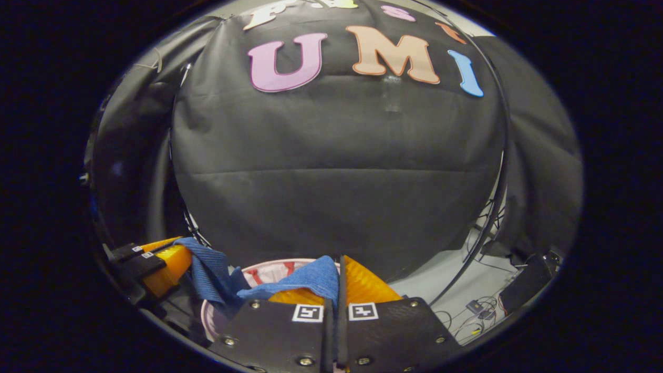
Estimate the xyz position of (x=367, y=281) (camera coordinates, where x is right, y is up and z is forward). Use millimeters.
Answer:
(25, -74, 95)

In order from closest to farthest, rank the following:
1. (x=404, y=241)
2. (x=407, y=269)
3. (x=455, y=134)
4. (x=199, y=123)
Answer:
1. (x=199, y=123)
2. (x=455, y=134)
3. (x=404, y=241)
4. (x=407, y=269)

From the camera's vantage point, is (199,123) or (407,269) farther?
(407,269)

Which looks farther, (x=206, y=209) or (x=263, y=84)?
(x=206, y=209)

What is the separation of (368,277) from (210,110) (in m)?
0.682

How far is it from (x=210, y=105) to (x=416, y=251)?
3.599ft

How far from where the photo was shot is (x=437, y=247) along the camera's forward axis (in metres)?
0.663

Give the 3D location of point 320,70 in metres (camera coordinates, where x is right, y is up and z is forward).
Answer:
(-0.036, 0.426, 0.415)

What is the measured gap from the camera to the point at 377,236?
57.7 centimetres

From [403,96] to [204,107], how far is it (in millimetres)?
708

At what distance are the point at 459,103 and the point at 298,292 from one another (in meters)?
0.786

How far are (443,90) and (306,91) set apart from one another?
0.513 metres

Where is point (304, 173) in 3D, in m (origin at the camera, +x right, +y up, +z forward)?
(-0.079, 0.043, 0.487)

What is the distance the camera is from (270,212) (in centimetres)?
50.9

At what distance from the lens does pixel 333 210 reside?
52.6 centimetres

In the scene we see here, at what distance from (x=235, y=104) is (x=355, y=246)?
721 millimetres

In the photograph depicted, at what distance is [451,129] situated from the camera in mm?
469

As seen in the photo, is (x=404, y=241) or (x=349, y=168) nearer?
(x=349, y=168)

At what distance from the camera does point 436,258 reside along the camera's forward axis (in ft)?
2.829

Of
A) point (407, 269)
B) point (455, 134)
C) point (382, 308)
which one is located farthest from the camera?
point (407, 269)

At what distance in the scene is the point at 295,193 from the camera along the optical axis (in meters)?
0.500

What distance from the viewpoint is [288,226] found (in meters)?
0.527

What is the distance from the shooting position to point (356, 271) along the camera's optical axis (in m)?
0.112
